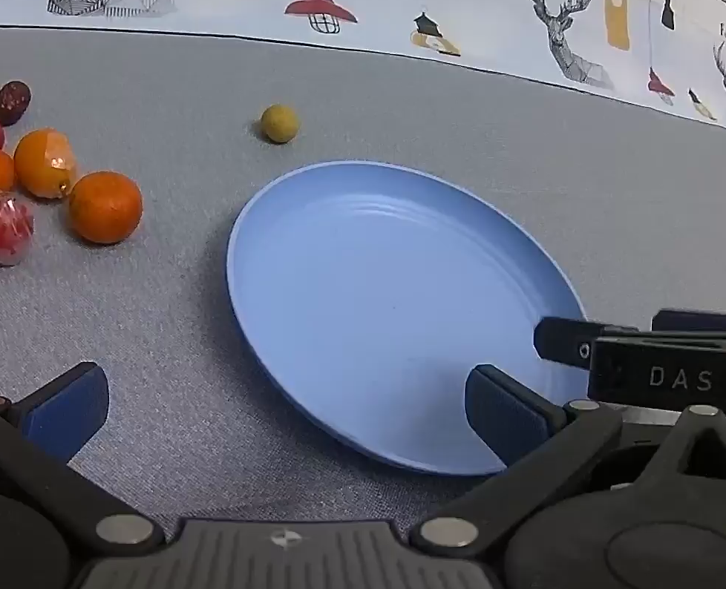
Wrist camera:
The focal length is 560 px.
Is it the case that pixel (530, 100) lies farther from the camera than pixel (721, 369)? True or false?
true
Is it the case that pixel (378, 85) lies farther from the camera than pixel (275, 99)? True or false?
true
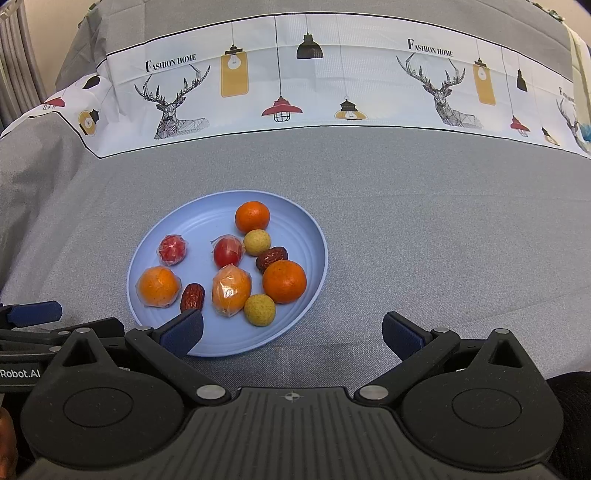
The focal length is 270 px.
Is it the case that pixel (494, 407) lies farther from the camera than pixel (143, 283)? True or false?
false
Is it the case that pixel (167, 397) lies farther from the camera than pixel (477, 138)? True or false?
false
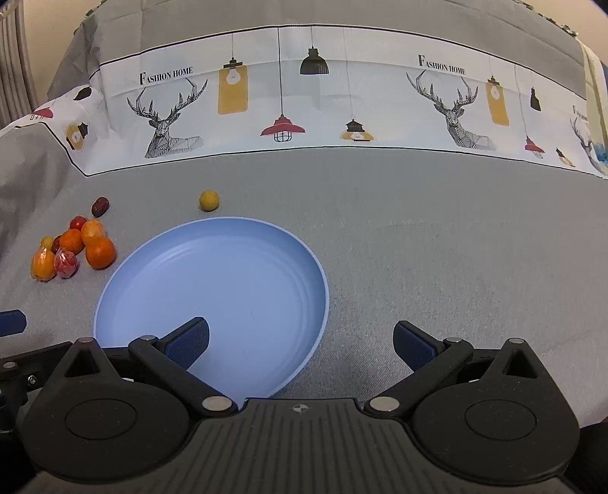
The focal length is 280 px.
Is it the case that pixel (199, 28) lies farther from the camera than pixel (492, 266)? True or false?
true
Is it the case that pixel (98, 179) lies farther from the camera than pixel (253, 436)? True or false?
true
